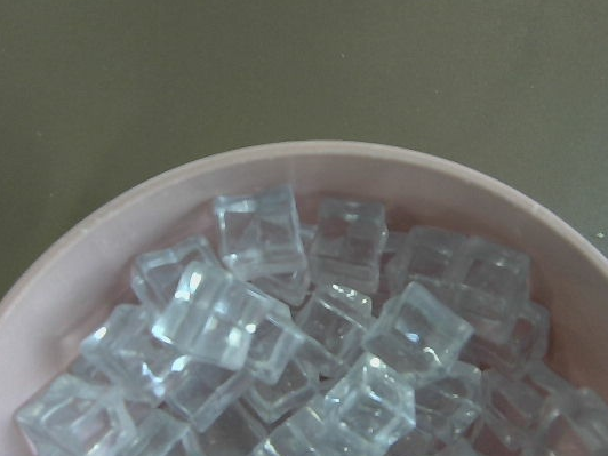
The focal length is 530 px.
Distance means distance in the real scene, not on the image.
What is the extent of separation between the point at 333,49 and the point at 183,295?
134 millimetres

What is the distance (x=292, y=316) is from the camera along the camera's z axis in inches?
6.74

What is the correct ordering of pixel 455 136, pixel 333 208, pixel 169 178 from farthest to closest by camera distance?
pixel 455 136 → pixel 333 208 → pixel 169 178

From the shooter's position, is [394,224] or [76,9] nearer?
[394,224]

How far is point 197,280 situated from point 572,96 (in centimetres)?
18.3

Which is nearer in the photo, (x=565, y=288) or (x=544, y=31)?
(x=565, y=288)

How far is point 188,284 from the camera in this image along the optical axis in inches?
6.52

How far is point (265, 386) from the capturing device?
17.6cm

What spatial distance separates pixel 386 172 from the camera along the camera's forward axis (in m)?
0.143

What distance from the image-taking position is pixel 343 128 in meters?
0.235

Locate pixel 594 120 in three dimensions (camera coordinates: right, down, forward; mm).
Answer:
(130, -48, 232)

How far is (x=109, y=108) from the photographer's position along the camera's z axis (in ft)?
0.782

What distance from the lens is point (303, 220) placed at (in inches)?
6.57

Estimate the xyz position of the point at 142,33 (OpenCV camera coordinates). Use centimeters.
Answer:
(-7.2, -8.6, 24.1)

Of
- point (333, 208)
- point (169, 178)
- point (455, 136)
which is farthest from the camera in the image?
point (455, 136)

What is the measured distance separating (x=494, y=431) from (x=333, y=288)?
0.074 m

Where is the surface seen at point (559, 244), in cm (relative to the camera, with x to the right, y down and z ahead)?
(6.8, 0.4, 13.8)

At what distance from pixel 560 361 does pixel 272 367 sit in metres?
0.095

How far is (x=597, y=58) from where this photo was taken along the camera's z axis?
0.767 feet

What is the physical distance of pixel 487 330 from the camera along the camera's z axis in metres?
0.161

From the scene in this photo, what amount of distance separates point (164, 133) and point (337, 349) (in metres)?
0.127

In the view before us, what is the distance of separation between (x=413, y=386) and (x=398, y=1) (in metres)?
0.169

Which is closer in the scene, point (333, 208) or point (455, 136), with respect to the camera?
point (333, 208)
